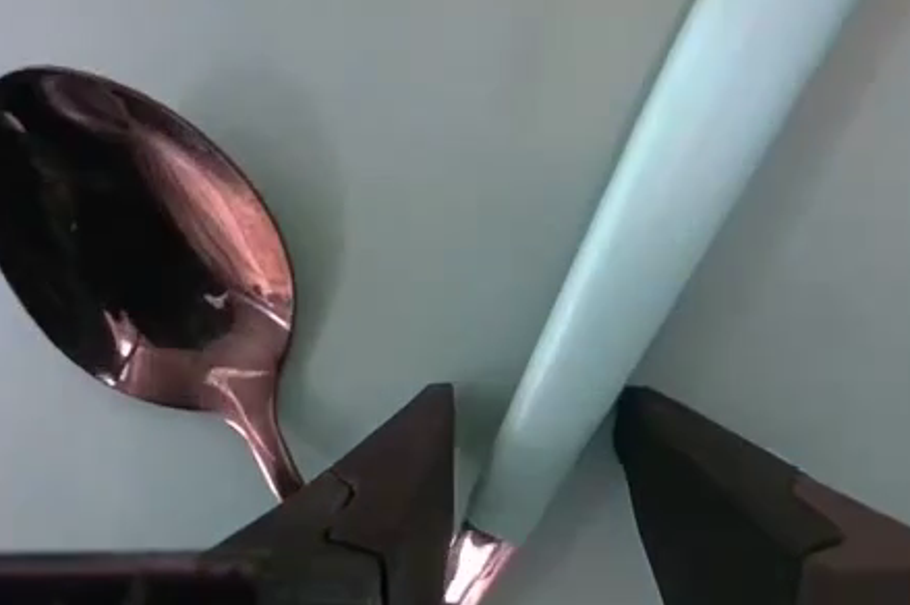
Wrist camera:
If a tool sweeps the shiny silver spoon seen at <125, 228> leftward in the camera image, does the shiny silver spoon seen at <125, 228> get closer to the teal-handled spoon seen at <685, 208>? Answer: no
Would the shiny silver spoon seen at <125, 228> be in the half of this photo touching the neighbouring image if the neighbour went on the left? Answer: yes
